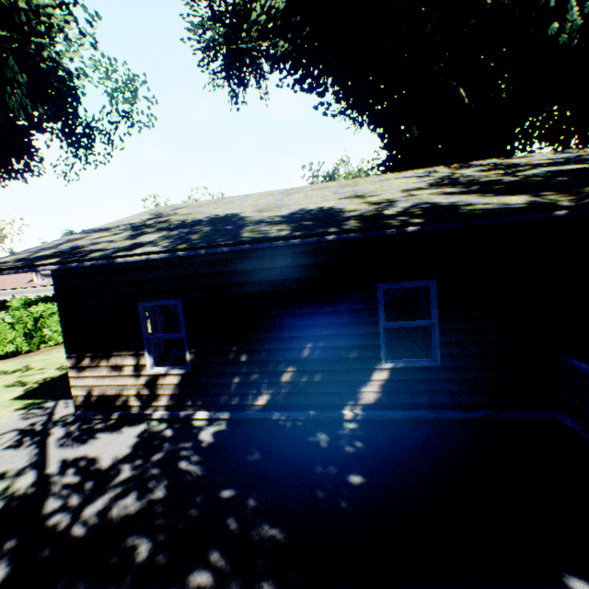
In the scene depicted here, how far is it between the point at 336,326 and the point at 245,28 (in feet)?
47.3

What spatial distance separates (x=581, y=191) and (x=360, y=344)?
3.99 meters

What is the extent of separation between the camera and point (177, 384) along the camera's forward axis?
6.45m

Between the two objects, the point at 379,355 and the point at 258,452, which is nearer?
the point at 258,452

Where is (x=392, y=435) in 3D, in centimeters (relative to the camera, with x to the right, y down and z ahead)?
(174, 251, 523)

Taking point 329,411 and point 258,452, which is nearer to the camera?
point 258,452

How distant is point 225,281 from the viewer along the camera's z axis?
598 centimetres

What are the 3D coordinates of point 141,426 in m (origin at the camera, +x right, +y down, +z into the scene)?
(-3.32, 2.86, 6.38)

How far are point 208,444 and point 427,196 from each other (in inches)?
244

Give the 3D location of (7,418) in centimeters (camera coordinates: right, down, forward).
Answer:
(-721, 311, 741)

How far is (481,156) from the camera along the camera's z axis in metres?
17.0

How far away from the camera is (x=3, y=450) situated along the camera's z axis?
593cm

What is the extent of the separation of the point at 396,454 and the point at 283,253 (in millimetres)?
3956

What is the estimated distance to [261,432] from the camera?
5.73 metres

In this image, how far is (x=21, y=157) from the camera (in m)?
16.8

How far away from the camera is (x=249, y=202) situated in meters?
8.77

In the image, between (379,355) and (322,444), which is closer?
(322,444)

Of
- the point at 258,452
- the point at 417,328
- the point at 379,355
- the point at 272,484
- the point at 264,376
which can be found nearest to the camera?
the point at 272,484

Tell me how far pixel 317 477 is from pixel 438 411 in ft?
8.71

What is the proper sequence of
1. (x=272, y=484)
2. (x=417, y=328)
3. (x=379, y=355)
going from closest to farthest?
1. (x=272, y=484)
2. (x=379, y=355)
3. (x=417, y=328)

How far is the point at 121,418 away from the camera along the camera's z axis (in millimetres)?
6848

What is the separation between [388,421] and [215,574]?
12.3 ft

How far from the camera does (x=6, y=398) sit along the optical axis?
8742 millimetres
